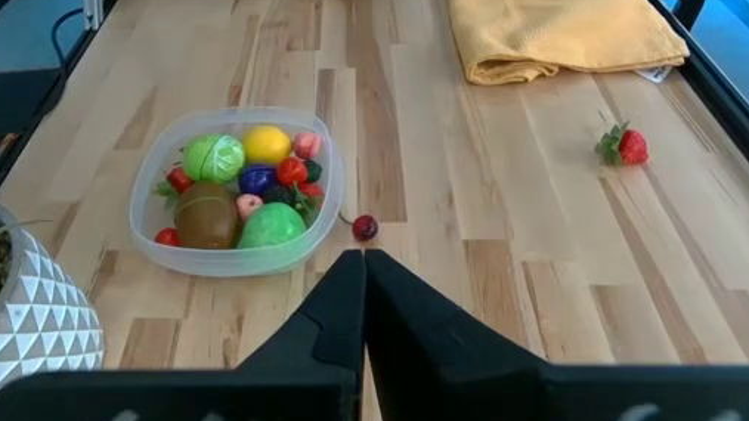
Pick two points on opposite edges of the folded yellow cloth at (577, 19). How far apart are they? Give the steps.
True span ≈ 24.1 cm
Opposite edges: (451, 22), (665, 18)
Span in pixels = √((665 − 451)² + (22 − 18)²) = 214 px
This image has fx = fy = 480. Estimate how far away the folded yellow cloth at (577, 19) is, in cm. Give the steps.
Distance = focal length × true span ÷ span in pixels = 480 × 24.1 ÷ 214 = 54.1 cm
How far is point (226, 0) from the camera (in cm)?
69.1
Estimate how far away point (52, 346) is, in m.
0.285
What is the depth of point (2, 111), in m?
0.541
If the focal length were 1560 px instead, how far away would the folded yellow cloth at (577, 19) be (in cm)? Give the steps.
Distance = focal length × true span ÷ span in pixels = 1560 × 24.1 ÷ 214 = 175.7 cm
